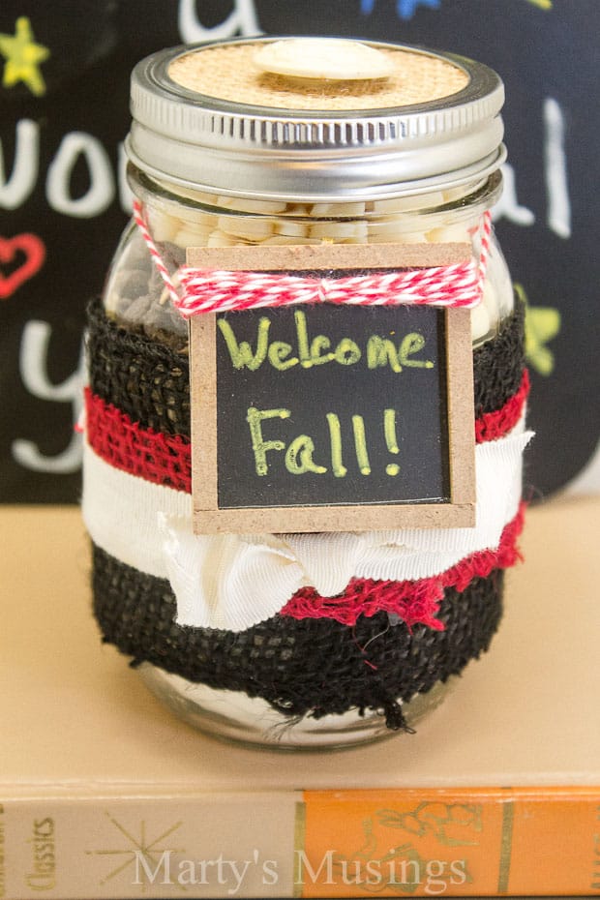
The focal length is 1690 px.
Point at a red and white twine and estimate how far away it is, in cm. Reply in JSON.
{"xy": [319, 290], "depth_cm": 30.6}
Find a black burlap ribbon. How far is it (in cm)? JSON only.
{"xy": [285, 642], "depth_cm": 33.9}
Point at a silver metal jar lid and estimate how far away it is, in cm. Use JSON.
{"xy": [309, 133], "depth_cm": 30.5}
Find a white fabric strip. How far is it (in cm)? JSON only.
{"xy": [284, 560], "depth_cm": 32.5}
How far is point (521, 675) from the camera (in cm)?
39.0
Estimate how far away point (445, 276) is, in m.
0.308
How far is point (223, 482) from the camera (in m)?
0.315
